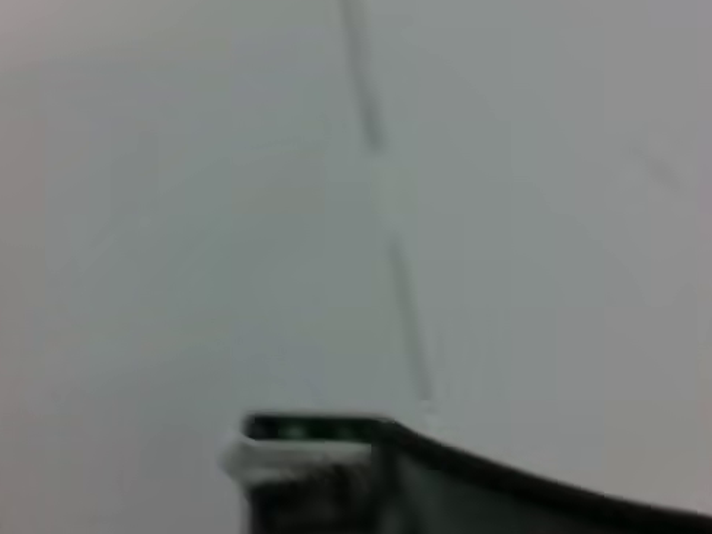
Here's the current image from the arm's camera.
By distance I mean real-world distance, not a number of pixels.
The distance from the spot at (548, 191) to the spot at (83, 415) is 44.9 centimeters.
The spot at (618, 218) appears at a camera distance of 76.4 centimeters.
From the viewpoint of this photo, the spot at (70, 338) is 76.8 centimeters away.
